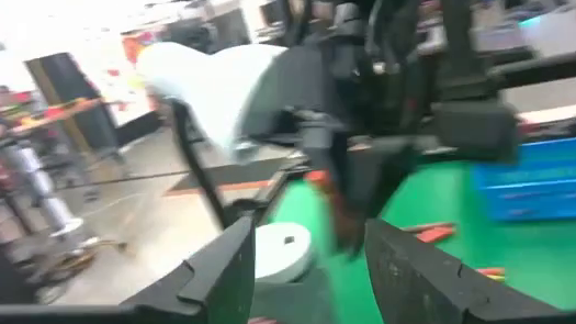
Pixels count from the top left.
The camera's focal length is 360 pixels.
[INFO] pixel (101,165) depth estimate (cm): 479
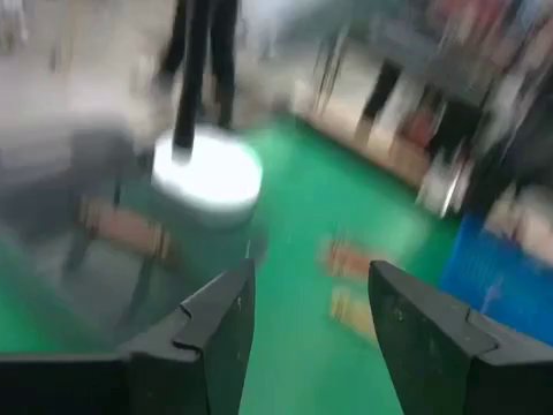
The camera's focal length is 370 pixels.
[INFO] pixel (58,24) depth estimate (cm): 276
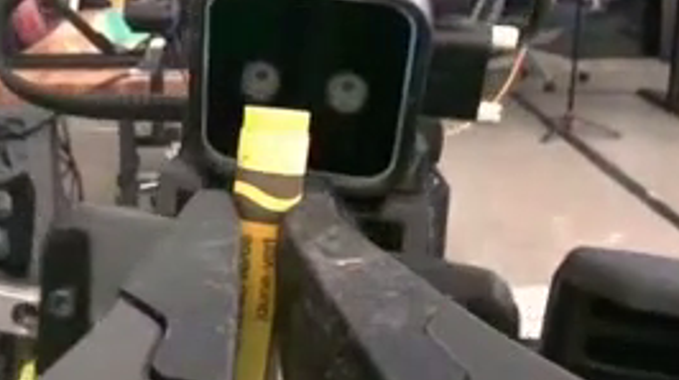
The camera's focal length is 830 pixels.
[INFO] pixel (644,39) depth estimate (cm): 486
